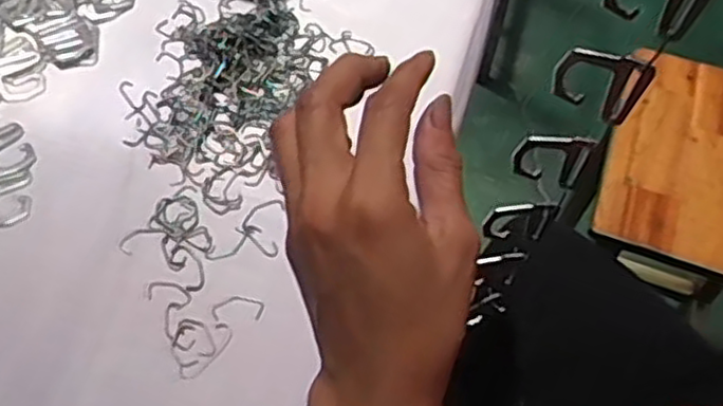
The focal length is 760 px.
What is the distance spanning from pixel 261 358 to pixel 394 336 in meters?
0.30

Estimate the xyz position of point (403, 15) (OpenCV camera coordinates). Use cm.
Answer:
(4.3, -19.2, 77.6)

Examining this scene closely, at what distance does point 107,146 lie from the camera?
651 mm

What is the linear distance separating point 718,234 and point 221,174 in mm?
565

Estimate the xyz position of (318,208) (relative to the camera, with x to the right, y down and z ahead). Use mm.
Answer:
(-15, 2, 271)

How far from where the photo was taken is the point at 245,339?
554 mm

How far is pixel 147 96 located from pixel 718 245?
629 mm

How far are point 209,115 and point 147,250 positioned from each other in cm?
14.2

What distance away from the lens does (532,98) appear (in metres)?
1.94

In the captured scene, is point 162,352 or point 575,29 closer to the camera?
point 162,352

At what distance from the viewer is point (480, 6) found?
79.5 cm

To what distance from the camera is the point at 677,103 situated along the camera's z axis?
0.99 meters

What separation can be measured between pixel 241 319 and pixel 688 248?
529 mm

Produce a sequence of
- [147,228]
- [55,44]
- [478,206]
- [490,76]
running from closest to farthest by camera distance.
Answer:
[147,228] → [55,44] → [478,206] → [490,76]

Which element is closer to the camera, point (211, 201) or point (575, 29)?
point (211, 201)

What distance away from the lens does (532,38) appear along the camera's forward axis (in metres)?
2.03

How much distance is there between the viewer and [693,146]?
928mm

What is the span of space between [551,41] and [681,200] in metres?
1.24

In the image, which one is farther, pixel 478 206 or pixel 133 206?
pixel 478 206

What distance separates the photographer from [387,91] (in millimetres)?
283

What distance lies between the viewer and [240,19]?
71.2 centimetres

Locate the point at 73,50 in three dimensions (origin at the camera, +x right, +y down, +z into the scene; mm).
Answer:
(-269, -143, 708)

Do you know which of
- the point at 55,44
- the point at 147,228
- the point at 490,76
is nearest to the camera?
the point at 147,228
